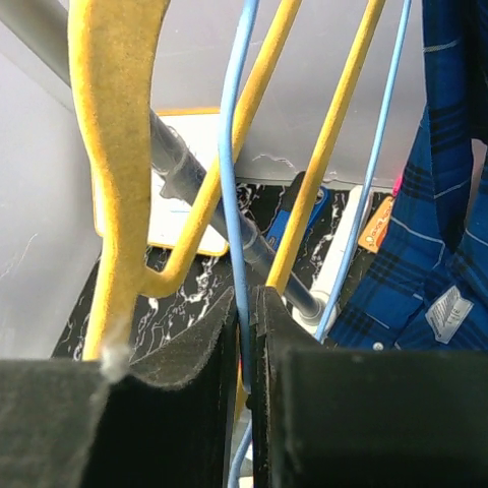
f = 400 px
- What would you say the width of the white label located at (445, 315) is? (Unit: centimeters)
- Something like 3.6 centimeters.
